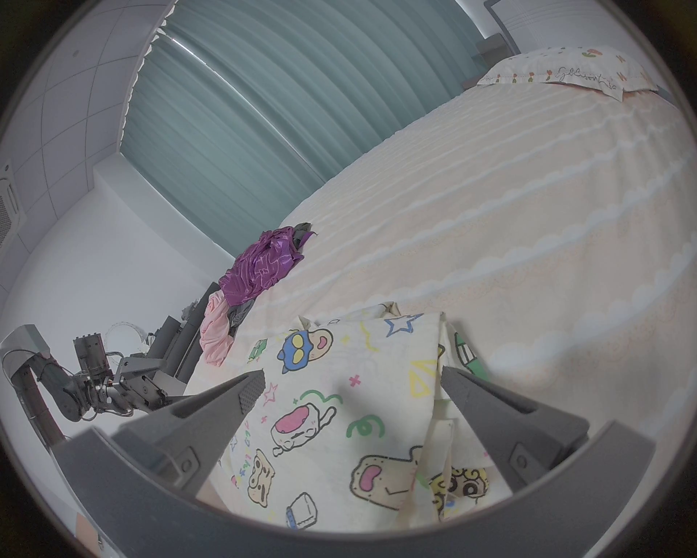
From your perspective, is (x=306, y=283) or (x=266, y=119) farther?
(x=266, y=119)

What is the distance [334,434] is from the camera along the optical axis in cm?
9.0

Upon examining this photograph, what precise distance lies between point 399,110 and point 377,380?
153.5 cm

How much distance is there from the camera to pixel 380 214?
12.82 inches

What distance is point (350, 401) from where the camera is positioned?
0.099 meters

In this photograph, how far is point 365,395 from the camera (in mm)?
97

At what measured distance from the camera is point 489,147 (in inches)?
8.87

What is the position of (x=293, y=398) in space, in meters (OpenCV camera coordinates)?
(-0.041, 0.089, 0.124)

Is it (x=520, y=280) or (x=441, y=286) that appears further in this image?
(x=441, y=286)

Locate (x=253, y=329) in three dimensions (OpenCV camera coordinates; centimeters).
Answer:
(-22.3, 11.7, 40.6)

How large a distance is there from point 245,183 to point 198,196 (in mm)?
692

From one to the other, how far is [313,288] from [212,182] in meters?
2.018

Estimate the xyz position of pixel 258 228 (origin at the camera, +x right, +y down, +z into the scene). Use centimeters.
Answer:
(-97.6, -55.6, 188.7)

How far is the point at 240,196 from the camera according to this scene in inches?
63.54

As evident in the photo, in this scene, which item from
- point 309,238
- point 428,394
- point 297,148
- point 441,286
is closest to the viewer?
point 428,394

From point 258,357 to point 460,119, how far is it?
0.730 m

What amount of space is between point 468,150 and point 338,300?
13.79 inches

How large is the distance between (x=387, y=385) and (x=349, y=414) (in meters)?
0.028

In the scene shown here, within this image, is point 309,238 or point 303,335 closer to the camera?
point 303,335

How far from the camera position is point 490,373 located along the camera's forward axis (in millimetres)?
91

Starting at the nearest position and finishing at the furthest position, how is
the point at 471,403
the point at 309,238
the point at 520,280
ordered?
1. the point at 471,403
2. the point at 520,280
3. the point at 309,238

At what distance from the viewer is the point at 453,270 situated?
15.9 cm

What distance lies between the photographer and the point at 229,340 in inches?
18.46
